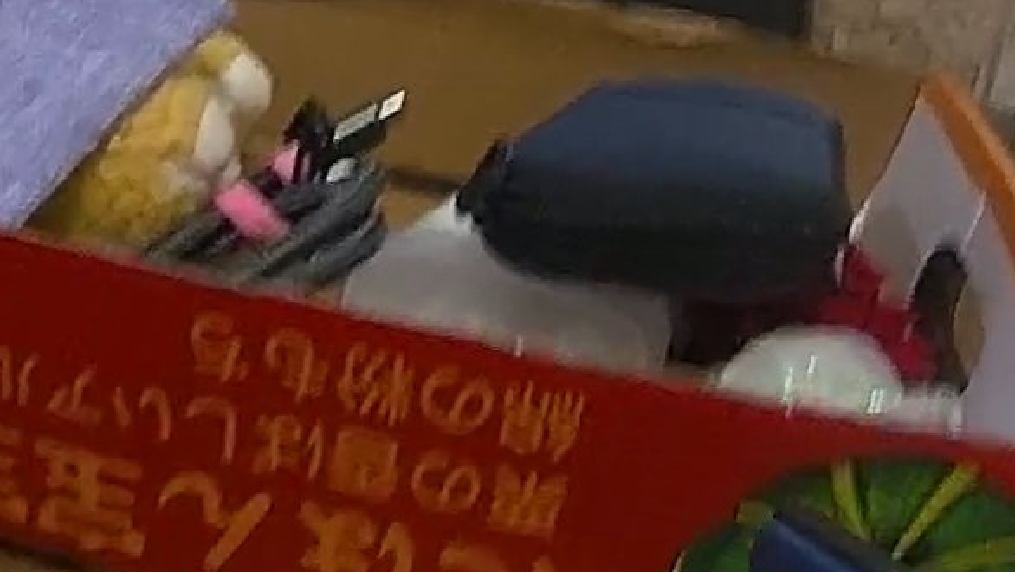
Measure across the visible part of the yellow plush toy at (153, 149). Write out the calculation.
Actual size ≈ 3.0 cm
Edges: (122, 119), (208, 202)
Apparent size = √((208 − 122)² + (202 − 119)²) = 120 px
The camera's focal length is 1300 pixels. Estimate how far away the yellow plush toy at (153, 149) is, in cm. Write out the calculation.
Distance = focal length × actual size / apparent size = 1300 × 3.0 / 120 = 32.5 cm
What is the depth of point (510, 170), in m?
0.234
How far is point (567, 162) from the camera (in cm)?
23.1
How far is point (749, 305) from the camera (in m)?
0.244
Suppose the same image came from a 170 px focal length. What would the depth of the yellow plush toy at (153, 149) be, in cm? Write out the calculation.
Distance = focal length × actual size / apparent size = 170 × 3.0 / 120 = 4.2 cm
